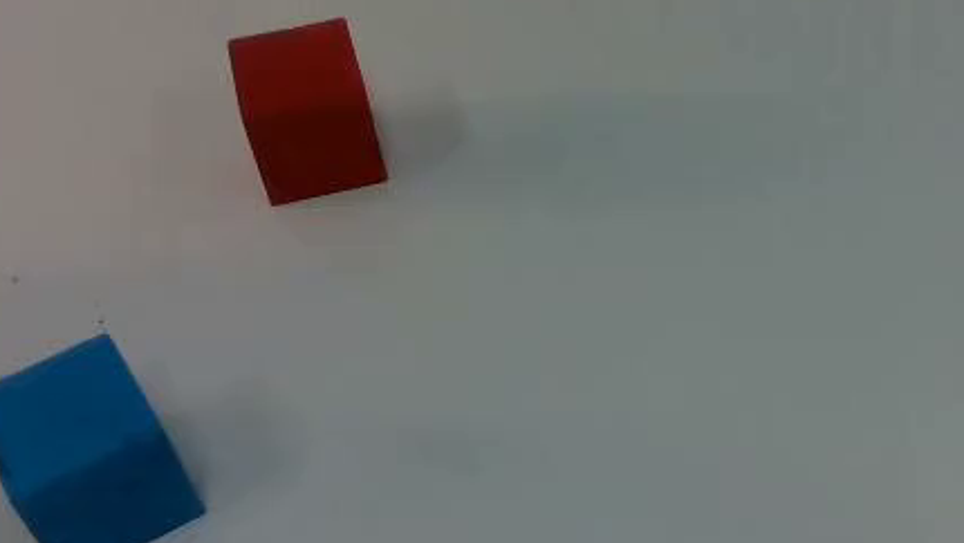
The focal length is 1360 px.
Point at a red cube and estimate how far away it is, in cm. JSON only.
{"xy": [306, 106], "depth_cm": 53.5}
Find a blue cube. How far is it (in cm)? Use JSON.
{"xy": [86, 454], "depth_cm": 42.9}
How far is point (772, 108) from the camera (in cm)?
60.1
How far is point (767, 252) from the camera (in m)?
0.54
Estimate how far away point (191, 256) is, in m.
0.55
